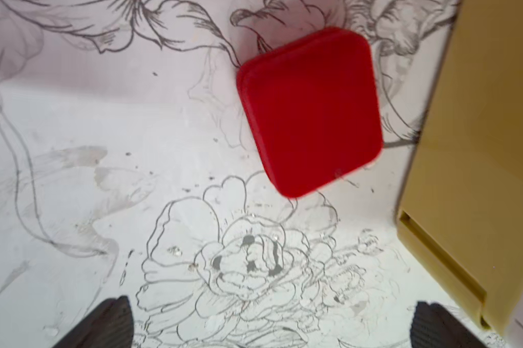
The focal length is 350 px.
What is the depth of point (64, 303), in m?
0.159
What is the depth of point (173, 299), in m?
0.178
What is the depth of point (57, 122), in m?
0.130
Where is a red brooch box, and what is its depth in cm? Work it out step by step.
Location: (309, 111)
Endpoints: (252, 134), (377, 89)
Size in pixels = sqrt((377 - 252)^2 + (134 - 89)^2) = 133 px
Real size: about 5.5 cm
Depth = focal length * real size / size in pixels = 350 * 5.5 / 133 = 14.5 cm
